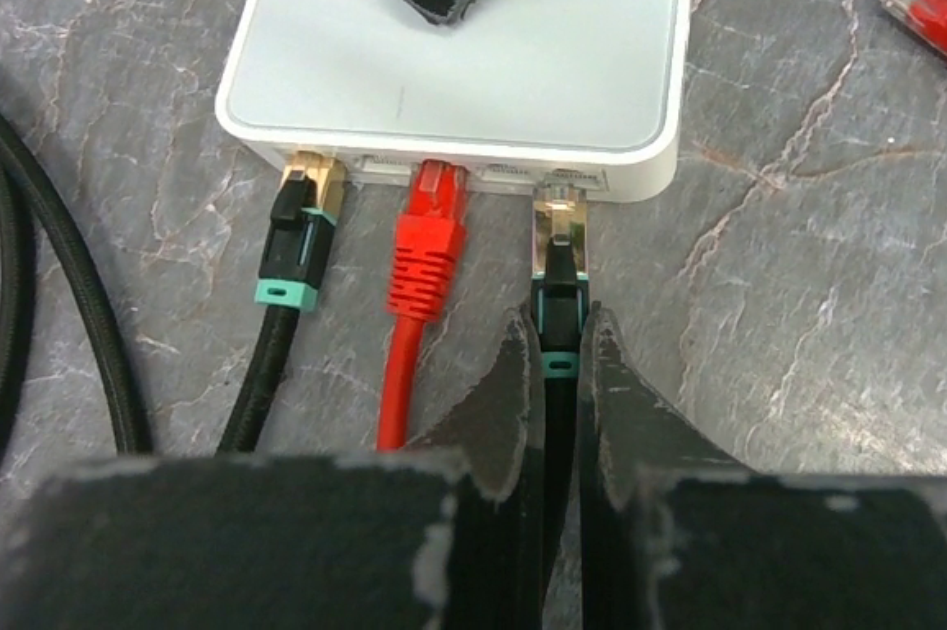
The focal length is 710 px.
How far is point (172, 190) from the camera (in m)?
0.18
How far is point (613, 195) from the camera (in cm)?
15.9
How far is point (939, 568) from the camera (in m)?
0.03
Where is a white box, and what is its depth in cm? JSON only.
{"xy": [530, 94], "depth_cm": 14.7}
